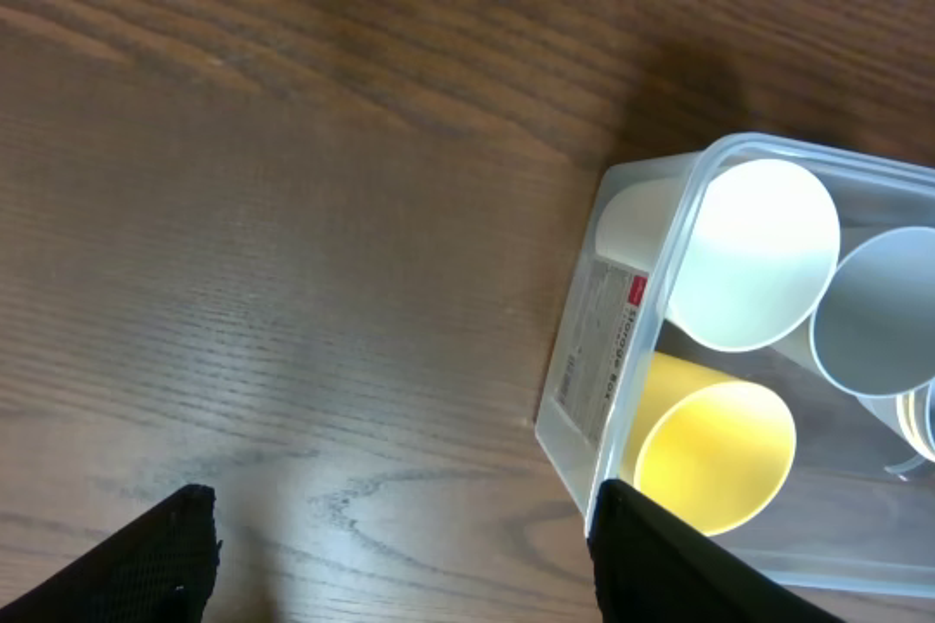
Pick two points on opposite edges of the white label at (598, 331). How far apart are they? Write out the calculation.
Physical size: about 7.8 cm
Edges: (572, 420), (618, 264)
Size in the image = sqrt((618 - 572)^2 + (420 - 264)^2) = 163 px
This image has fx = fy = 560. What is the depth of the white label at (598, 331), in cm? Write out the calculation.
Distance from the camera = focal length * physical size / size in the image = 560 * 7.8 / 163 = 26.8 cm
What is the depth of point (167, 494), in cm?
31.3
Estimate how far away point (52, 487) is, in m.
0.30
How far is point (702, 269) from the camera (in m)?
0.23
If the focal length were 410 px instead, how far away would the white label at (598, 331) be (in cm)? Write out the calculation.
Distance from the camera = focal length * physical size / size in the image = 410 * 7.8 / 163 = 19.6 cm
